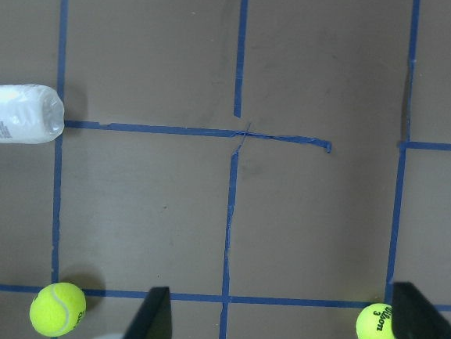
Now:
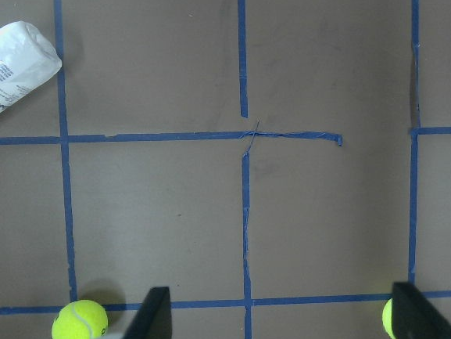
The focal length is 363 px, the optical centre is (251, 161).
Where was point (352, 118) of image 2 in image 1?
[342, 127]
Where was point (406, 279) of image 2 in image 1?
[384, 289]
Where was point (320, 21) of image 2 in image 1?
[319, 29]
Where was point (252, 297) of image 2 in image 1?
[230, 294]
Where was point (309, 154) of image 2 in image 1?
[298, 158]
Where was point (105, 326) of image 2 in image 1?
[83, 310]
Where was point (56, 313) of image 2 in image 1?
[36, 293]
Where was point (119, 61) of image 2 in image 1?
[119, 51]
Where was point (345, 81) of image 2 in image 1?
[338, 90]
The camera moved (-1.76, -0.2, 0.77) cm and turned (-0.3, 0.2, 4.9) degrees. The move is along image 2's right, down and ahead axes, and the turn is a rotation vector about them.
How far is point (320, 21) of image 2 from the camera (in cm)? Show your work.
In image 1: (319, 29)
Lens distortion: small
Corrected for the turn = (319, 29) rotated by (0.3, -0.2, -4.9) degrees = (306, 22)
Shift in x = 306 - 320 = -14 px
Pixels from centre = 306 - 251 = 55 px
Depth = (focal length × move right - pixels from centre × move ahead) / shift = (363 × (-1.76) - 55 × 0.77) / (-14) = (-638.88 - 42.35) / (-14) = -681.23 / (-14) = 48.7 cm
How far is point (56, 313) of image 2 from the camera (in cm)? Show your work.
In image 1: (36, 293)
Lens distortion: small
Corrected for the turn = (36, 293) rotated by (0.3, -0.2, -4.9) degrees = (47, 309)
Shift in x = 47 - 56 = -9 px, too small to triangulate
Depth by eye ≈ 50.5 cm
